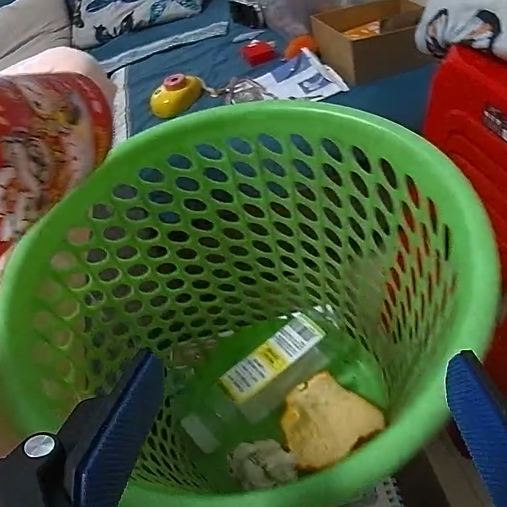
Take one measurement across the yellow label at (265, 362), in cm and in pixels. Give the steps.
Actual size ≈ 9.9 cm
Endpoints: (228, 393), (313, 323)
Apparent size = sqrt((313 - 228)^2 + (393 - 323)^2) = 110 px
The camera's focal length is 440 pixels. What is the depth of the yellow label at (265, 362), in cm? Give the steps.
Distance = focal length * actual size / apparent size = 440 * 9.9 / 110 = 39.6 cm
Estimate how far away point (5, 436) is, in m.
0.164
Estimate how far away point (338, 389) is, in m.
0.374
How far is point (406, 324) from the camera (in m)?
0.311
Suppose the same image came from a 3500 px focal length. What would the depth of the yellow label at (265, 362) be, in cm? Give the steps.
Distance = focal length * actual size / apparent size = 3500 * 9.9 / 110 = 315.0 cm
